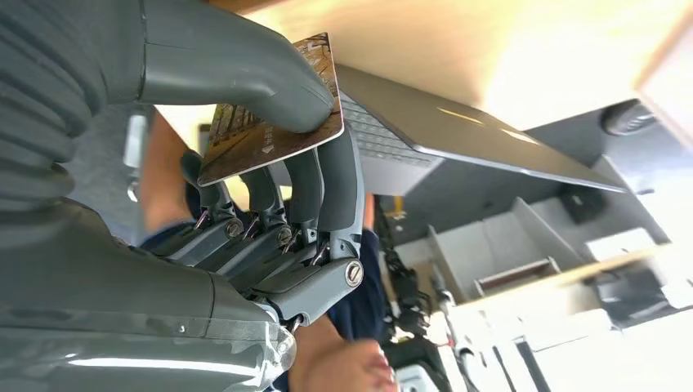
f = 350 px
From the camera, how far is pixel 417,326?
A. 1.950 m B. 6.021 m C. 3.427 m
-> A
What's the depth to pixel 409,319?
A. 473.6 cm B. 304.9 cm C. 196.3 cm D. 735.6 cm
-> C
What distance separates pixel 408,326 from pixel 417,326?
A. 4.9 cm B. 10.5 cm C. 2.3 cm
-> A
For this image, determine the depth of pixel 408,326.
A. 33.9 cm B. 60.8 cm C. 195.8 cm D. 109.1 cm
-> C
